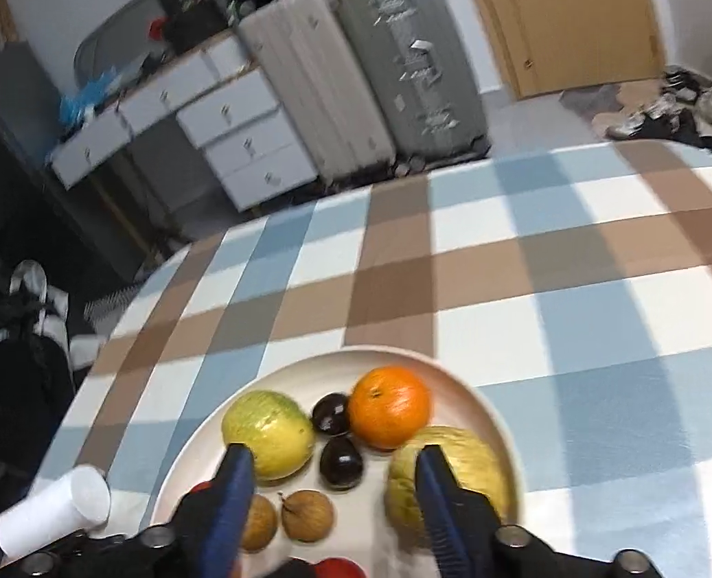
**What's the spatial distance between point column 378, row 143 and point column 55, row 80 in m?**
1.70

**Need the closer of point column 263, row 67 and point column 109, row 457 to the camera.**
point column 109, row 457

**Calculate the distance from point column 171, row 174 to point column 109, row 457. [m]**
1.96

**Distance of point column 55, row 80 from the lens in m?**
1.56

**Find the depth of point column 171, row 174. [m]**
1.95

